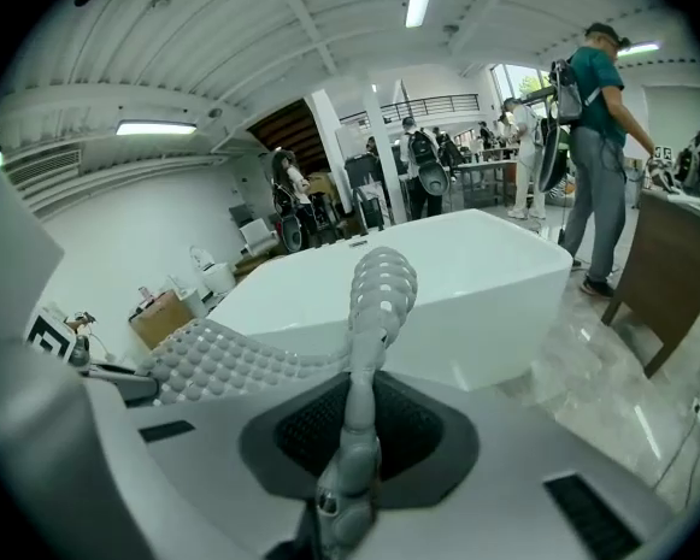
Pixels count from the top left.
<question>Could you tell me how far apart the spot at [433, 320] and the spot at [429, 171] really are? I need it in feet. Round it. Leave out the unit.</question>
<answer>7</answer>
<question>Looking at this photo, what's the depth of the spot at [429, 171]? I need it in feet. Round it. Leave out the unit.</question>
<answer>6</answer>
<question>In this picture, how far from the camera is the spot at [288, 261]? I need it in feet. Round it. Leave out the unit.</question>
<answer>4</answer>
<question>the depth at the spot at [372, 237]? I need it in feet. Round it. Leave out the unit.</question>
<answer>3</answer>
